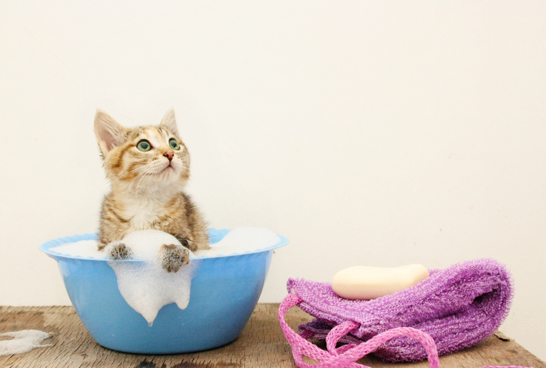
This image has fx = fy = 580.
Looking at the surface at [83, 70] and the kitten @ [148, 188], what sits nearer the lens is the kitten @ [148, 188].
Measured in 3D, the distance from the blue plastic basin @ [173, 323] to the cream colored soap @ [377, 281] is 0.184 metres.
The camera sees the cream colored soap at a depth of 0.519 metres.
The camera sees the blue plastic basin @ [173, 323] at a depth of 0.483 metres.
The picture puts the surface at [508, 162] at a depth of 0.713 metres.
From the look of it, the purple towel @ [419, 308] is 0.480 metres from the camera.
